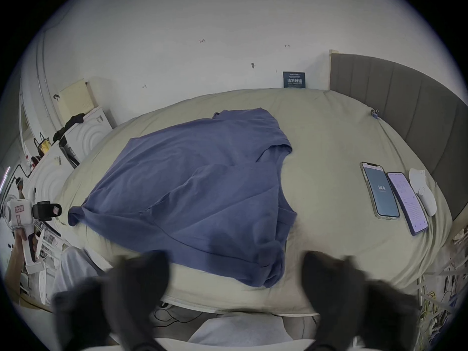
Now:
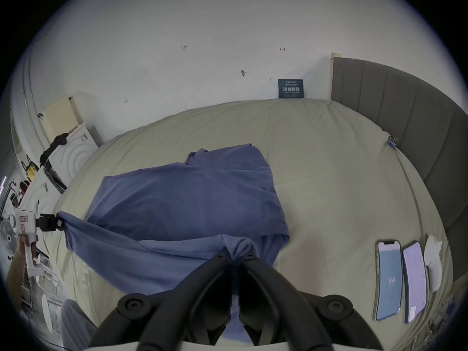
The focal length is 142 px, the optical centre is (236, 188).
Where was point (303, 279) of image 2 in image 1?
[309, 172]
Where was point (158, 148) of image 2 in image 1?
[181, 116]
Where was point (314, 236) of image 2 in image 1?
[312, 151]
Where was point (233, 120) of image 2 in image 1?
[245, 99]
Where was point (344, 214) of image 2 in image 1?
[334, 143]
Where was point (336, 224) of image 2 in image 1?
[328, 147]
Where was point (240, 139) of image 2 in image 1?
[253, 108]
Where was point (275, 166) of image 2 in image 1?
[281, 119]
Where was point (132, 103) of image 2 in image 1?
[149, 88]
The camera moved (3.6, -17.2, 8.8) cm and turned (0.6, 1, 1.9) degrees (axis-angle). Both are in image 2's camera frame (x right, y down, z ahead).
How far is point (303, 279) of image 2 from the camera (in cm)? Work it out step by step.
In image 1: (309, 172)
Lens distortion: too large to triangulate
Estimated depth ≈ 17.2 cm
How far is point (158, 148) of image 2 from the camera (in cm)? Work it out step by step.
In image 1: (181, 116)
Lens distortion: too large to triangulate
Estimated depth ≈ 54.0 cm
